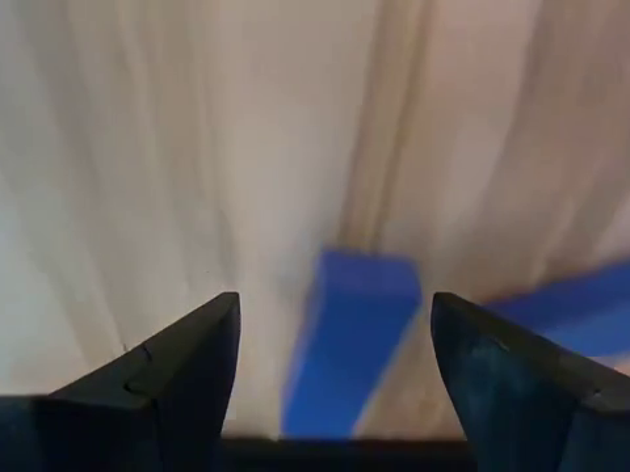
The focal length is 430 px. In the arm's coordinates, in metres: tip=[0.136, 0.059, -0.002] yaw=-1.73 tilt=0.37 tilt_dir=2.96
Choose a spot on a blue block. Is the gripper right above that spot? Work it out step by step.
Blue block: at (348, 333)
Where the gripper would land: (340, 298)
Offset right in the image ~ 0.003 m
Offset up in the image ~ -0.014 m
Image right, in the arm's axes = (cos(yaw), sin(yaw)) = (cos(-1.73), sin(-1.73)) = (-0.159, -0.987)
Image up, in the arm's axes = (-sin(yaw), cos(yaw)) = (0.987, -0.159)
Move = offset right * image right + offset up * image up = 0.003 * (-0.159, -0.987) + (-0.014) * (0.987, -0.159) = (-0.014, -0.001) m
Target = tip + move = (0.136, 0.059) + (-0.014, -0.001) = (0.122, 0.058) m
Distance to move = sqrt((-0.014)**2 + (-0.001)**2) = 0.014 m
Lined up (within 0.02 m)? 0.014 < 0.02, so yes
